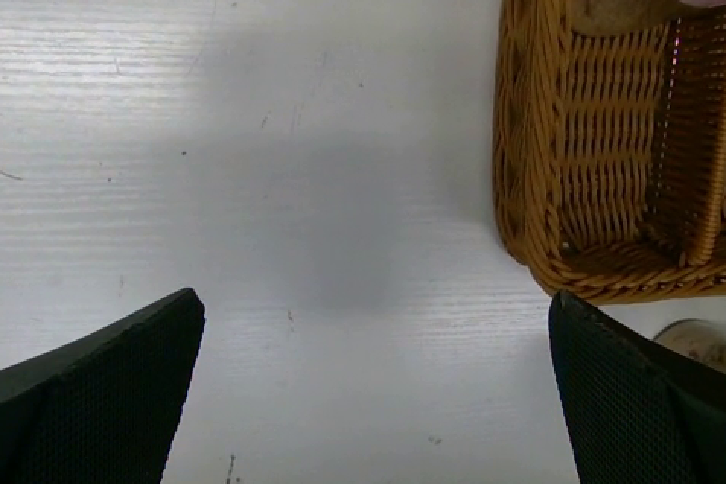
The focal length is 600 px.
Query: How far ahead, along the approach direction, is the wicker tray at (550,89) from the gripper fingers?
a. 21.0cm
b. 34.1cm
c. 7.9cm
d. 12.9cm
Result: d
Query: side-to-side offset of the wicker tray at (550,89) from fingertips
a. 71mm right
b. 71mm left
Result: a
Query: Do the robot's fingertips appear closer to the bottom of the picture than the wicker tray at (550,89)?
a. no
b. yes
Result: b
